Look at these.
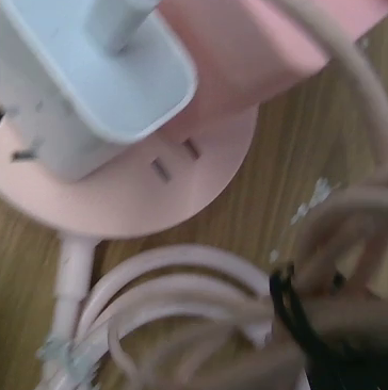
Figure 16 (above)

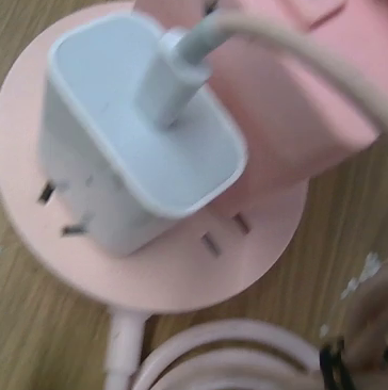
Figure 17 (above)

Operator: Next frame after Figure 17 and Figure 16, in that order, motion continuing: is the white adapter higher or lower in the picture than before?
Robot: higher
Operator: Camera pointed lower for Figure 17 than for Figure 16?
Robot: no
